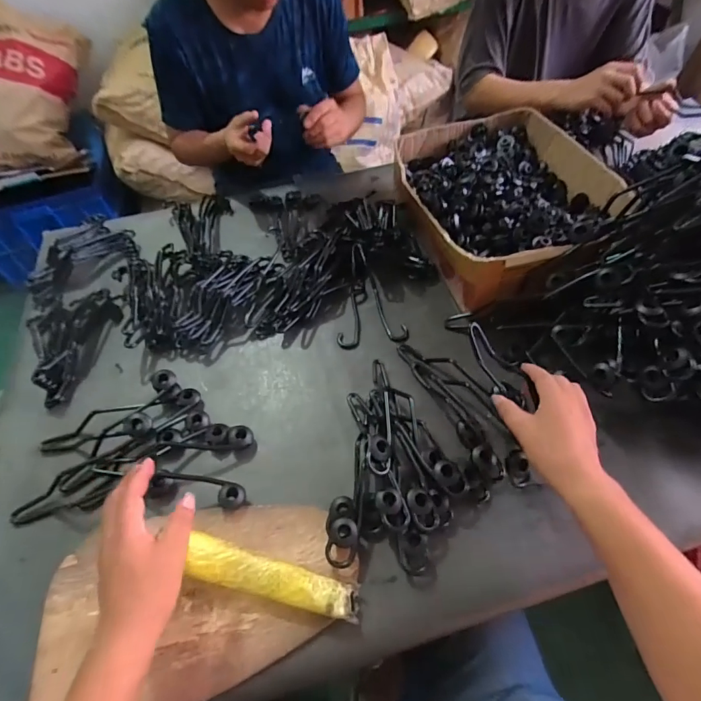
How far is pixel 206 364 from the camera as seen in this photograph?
71.4cm

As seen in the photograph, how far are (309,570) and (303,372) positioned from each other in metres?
0.291

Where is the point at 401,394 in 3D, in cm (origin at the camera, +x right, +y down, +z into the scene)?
(7.5, 6.4, 62.3)

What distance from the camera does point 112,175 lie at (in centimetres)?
180.7

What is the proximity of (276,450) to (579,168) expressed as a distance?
0.738 meters

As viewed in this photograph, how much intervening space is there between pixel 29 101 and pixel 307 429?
72.70 inches

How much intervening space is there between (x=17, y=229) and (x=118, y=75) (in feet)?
2.406

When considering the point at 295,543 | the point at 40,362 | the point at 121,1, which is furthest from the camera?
the point at 121,1

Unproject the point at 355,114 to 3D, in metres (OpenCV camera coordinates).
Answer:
(0.012, -0.569, 1.037)

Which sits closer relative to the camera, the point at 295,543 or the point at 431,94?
the point at 295,543

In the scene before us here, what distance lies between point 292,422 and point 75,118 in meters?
1.928

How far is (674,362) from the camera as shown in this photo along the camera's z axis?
50.8cm

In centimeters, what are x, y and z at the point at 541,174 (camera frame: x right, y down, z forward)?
(37.1, -34.1, 83.3)

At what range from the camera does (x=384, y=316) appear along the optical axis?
74.4 cm

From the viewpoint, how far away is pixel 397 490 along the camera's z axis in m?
0.522

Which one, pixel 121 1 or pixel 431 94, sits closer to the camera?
pixel 431 94

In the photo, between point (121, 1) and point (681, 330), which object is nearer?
point (681, 330)

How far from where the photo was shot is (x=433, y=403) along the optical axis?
63.3 centimetres

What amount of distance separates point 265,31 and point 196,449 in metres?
0.831

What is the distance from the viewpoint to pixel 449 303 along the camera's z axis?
745mm

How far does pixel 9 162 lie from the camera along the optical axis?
66.98 inches

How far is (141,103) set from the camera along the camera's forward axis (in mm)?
1550

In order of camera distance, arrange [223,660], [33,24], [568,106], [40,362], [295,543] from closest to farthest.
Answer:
1. [223,660]
2. [295,543]
3. [40,362]
4. [568,106]
5. [33,24]
